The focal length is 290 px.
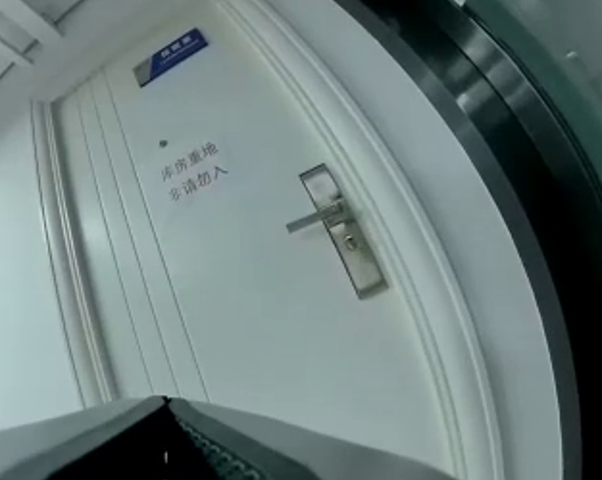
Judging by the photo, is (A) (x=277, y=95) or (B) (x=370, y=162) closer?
(B) (x=370, y=162)

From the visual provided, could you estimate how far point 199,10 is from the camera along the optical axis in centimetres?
90.7

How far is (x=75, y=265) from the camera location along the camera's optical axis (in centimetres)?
73.1

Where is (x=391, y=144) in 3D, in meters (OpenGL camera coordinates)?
(0.225, 0.225, -0.732)

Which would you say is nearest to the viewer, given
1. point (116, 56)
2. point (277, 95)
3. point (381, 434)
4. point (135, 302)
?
point (381, 434)

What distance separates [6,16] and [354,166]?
5.420 ft

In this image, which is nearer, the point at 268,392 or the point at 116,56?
the point at 268,392

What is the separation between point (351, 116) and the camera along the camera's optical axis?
0.737 metres

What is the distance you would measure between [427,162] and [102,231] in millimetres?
943

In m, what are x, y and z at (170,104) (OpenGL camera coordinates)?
(-0.395, 0.458, -0.842)

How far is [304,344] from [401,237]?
328 mm

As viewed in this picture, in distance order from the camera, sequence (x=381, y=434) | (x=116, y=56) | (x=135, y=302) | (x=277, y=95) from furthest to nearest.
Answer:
(x=116, y=56) > (x=277, y=95) > (x=135, y=302) > (x=381, y=434)

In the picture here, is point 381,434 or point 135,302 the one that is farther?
point 135,302

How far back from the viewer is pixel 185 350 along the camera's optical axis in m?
0.707

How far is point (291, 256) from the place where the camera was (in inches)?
29.04

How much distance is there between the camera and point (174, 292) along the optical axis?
2.415 feet

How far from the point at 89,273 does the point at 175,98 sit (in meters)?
0.659

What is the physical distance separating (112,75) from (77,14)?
61.7cm

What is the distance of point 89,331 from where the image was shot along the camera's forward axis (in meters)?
0.690

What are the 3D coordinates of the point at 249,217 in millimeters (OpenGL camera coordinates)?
(-132, 59, -760)

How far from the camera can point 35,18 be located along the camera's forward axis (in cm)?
80.3

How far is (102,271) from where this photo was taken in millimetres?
758

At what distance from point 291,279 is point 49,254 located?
798 millimetres
